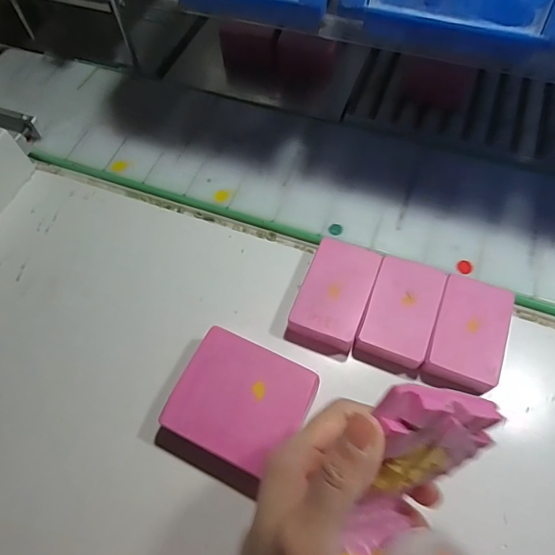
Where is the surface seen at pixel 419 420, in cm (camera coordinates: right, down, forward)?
(5.3, 5.3, 16.2)

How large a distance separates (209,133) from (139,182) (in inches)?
2.90

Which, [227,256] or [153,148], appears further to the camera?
[153,148]

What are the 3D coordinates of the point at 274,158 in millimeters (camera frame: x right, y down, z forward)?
(-2, -99, 362)

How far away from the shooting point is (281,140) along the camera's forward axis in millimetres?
370

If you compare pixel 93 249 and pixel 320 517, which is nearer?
pixel 320 517

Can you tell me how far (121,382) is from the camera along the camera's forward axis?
287 millimetres

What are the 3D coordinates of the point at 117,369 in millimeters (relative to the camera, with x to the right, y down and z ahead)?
(-107, 61, 292)

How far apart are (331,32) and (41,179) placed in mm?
262

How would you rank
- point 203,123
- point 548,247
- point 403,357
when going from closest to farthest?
point 403,357 < point 548,247 < point 203,123

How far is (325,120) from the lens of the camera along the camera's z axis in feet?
1.268

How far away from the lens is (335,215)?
334 mm

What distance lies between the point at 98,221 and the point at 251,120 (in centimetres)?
15.8

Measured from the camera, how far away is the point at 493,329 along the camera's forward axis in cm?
27.5

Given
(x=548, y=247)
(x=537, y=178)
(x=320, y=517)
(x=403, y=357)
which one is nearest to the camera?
(x=320, y=517)

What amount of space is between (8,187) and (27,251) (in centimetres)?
6.0

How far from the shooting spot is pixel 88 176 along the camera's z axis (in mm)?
371

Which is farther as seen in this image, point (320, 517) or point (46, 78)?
point (46, 78)

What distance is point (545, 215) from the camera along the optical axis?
1.073 feet

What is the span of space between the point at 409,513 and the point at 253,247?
200 mm

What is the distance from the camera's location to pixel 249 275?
32.2 centimetres

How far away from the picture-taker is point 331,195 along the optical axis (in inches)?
13.46

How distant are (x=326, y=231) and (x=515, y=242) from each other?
0.447ft
